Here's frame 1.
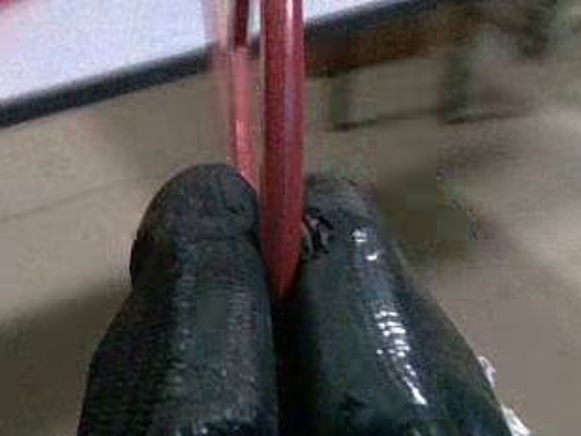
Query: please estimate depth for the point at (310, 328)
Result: 6.7 cm
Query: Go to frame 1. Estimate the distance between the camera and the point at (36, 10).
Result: 40.2 cm
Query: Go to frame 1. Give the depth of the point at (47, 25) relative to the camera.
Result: 38.7 cm
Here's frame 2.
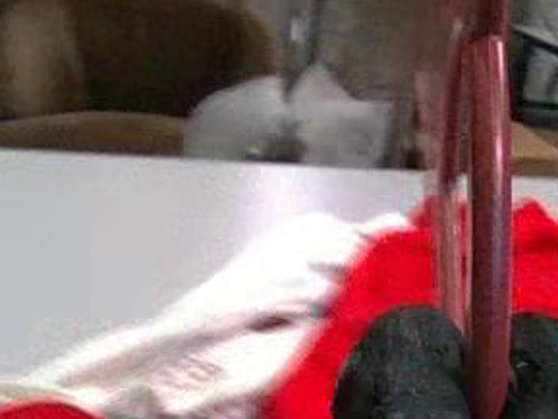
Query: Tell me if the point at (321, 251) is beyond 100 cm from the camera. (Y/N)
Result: N
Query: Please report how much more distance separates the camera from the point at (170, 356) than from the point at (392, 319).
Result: 29.0 cm
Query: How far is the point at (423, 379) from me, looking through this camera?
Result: 7.1 cm
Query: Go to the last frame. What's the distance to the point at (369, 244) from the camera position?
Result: 46.4 cm
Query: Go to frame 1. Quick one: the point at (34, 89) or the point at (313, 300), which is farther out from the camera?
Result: The point at (34, 89)
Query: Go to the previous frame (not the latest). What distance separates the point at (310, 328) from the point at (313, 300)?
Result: 0.3 cm
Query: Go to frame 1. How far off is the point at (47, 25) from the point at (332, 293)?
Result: 36.1 cm
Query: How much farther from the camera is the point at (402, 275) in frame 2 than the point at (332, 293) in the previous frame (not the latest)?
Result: 37.2 cm
